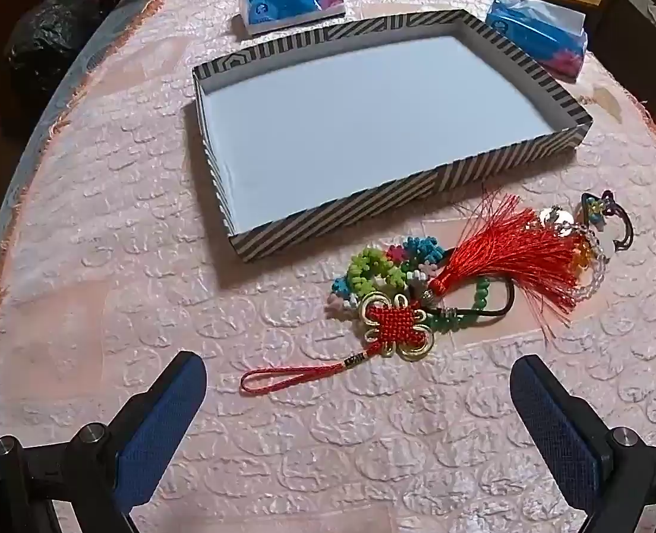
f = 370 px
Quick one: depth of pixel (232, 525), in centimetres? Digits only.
17.8

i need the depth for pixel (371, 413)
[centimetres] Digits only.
20.5

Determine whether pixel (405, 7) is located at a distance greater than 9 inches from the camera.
Yes

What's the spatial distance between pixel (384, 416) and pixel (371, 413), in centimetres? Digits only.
0.8

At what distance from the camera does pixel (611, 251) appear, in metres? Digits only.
0.232

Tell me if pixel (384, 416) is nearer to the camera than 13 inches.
Yes

